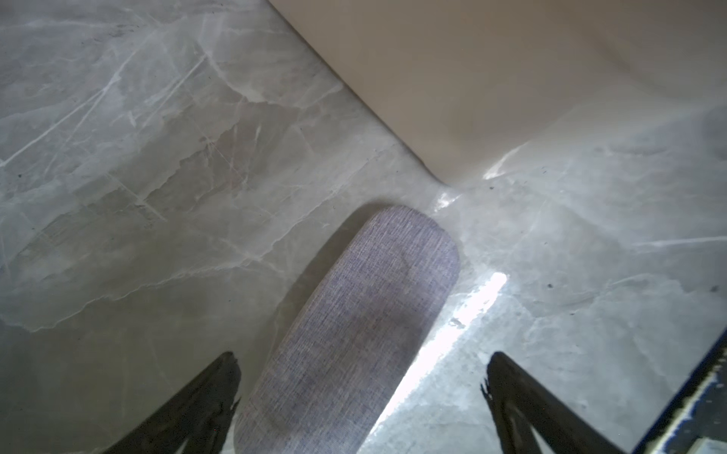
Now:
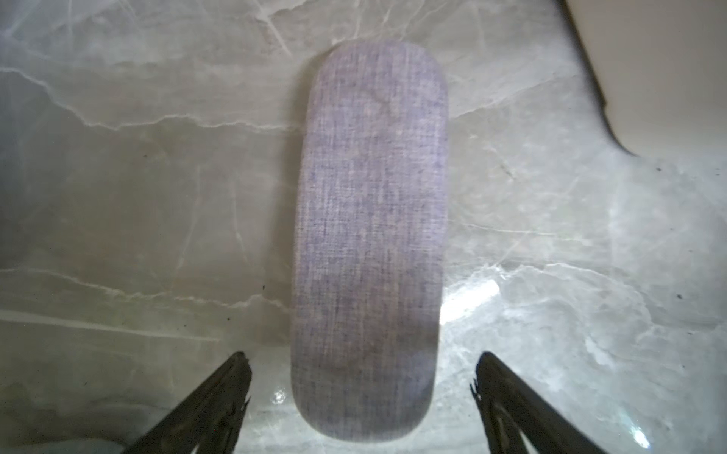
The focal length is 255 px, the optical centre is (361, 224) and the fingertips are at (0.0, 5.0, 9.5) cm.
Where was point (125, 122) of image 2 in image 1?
[59, 319]
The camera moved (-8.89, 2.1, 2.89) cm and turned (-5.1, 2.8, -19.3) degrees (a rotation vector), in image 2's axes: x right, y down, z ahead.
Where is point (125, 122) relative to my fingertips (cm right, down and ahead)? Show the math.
Match in image 1: (59, 319)
Lens distortion: small
Without the rotation = (59, 319) rotated by (5.1, -2.8, 19.3) degrees = (19, 188)
Parallax in x = 19 - 125 = -106 px
Pixels from centre = 19 - 361 = -342 px
Depth = (focal length × move right - pixels from centre × move ahead) / parallax = (255 × (-8.89) - (-342) × 2.89) / (-106) = (-2266.95 - (-988.38)) / (-106) = -1278.57 / (-106) = 12.1 cm
Right of the camera ≈ -11.3 cm
Down from the camera ≈ -4.5 cm
From the fingertips = (right, down, depth) - fingertips = (-11.3, -4.5, 12.1) - (0.0, 5.0, 9.5) = (-11.3, -9.5, 2.6) cm
Is that point where the fingertips would close? no
